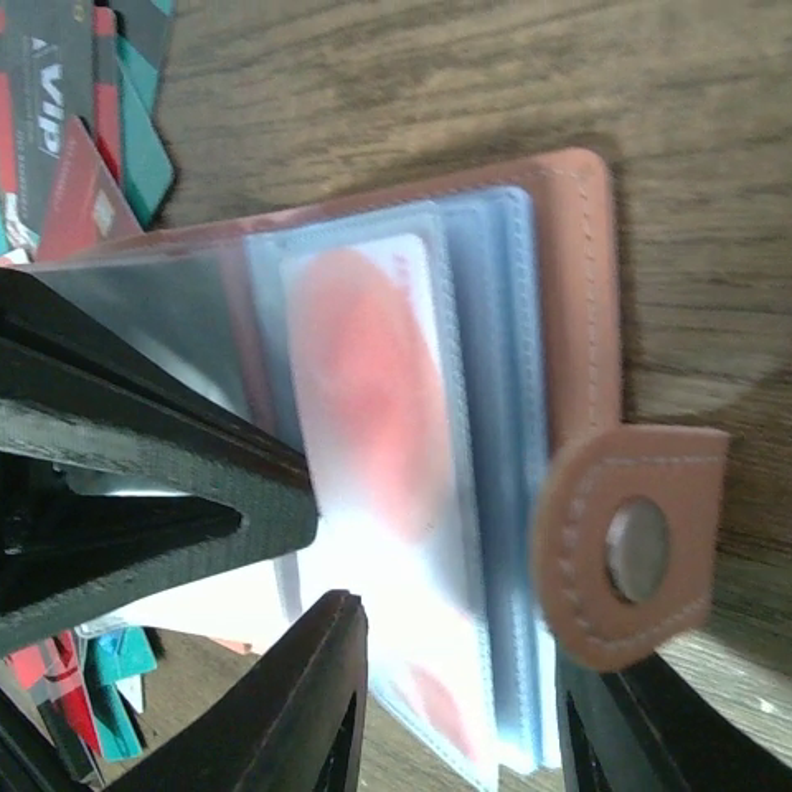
[request] Tell me: which way should the gripper move sideways to line up with the thin credit card seen at <144, 23>, left or right?
[reply] left
[request] To get the thin credit card seen at <144, 23> onto the red VIP card seen at <88, 213>, is the required image direction down or up?
[reply] down
[request] which direction should the gripper slide sideways so it gets closer to the red VIP card seen at <88, 213>?
[reply] left
